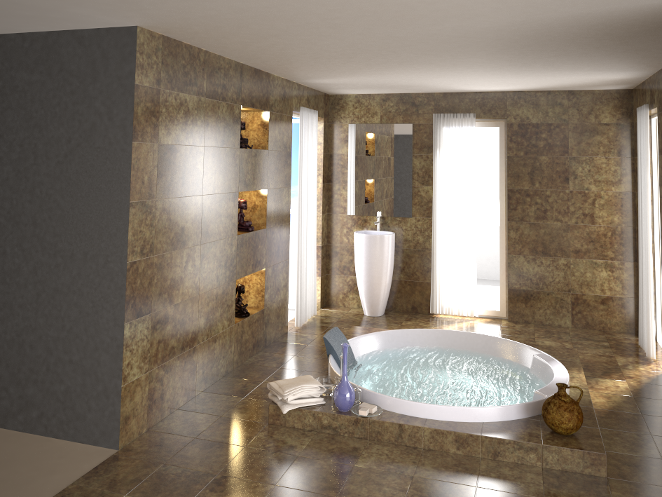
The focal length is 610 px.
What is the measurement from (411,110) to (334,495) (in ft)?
14.8

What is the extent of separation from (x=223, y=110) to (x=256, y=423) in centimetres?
223

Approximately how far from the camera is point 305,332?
632 cm

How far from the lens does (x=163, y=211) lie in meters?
4.01

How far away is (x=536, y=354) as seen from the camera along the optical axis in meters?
5.05

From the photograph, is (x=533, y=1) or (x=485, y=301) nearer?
(x=533, y=1)

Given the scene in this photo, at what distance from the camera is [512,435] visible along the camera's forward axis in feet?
12.6

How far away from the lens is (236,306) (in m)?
5.44

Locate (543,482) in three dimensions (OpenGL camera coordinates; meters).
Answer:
(1.14, -1.21, -3.58)

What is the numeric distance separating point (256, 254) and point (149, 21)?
8.25 feet

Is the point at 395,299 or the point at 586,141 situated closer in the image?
the point at 586,141

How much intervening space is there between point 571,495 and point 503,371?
5.35 ft

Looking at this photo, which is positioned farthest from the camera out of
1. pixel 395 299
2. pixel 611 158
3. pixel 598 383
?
pixel 395 299

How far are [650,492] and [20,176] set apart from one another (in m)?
4.05

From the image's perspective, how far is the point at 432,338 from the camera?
5670mm

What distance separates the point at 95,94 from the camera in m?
3.65

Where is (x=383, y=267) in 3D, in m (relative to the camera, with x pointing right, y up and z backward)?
(0.57, -0.19, -6.80)

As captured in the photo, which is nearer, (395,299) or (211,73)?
(211,73)

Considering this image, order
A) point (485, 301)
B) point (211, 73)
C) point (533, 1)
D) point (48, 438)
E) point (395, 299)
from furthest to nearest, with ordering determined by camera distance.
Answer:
1. point (485, 301)
2. point (395, 299)
3. point (211, 73)
4. point (48, 438)
5. point (533, 1)

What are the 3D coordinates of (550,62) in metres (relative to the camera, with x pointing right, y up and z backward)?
(1.73, 1.44, -4.56)

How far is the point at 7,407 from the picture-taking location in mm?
4095

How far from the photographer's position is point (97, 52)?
11.9 ft

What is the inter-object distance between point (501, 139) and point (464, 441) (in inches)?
150
